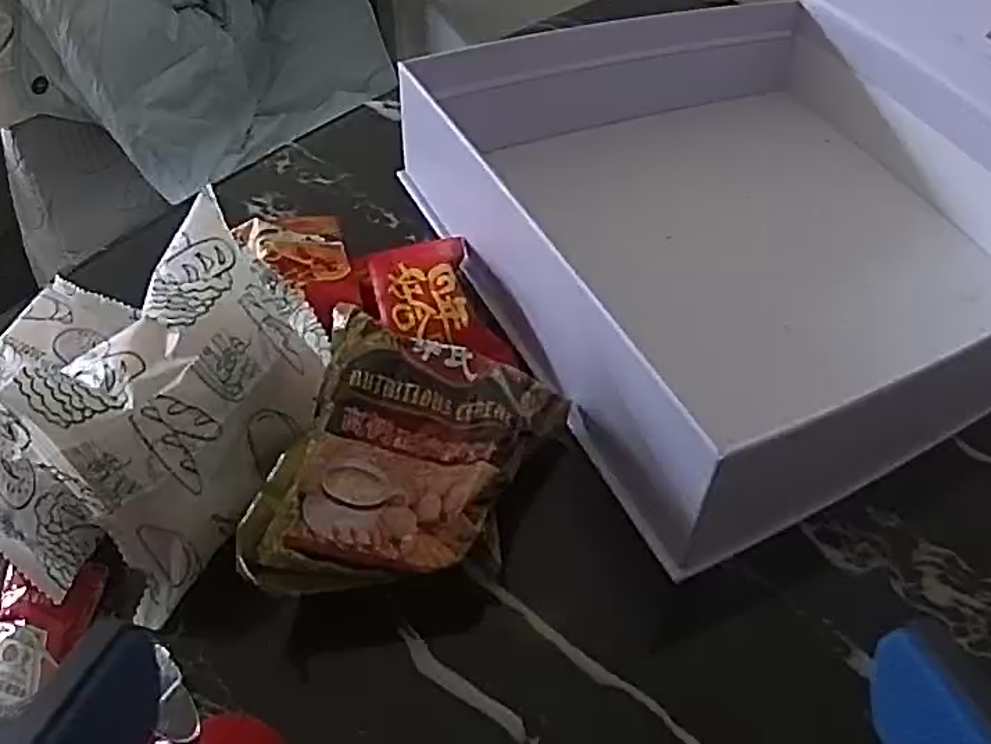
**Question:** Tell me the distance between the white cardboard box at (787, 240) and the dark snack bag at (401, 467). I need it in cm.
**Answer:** Approximately 20.3 centimetres.

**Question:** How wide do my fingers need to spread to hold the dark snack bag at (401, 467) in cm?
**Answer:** 5.4 centimetres, roughly.

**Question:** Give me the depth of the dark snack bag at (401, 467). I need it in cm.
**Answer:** It's 23.3 centimetres away.

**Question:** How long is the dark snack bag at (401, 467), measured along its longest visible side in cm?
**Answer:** close to 7.6 centimetres

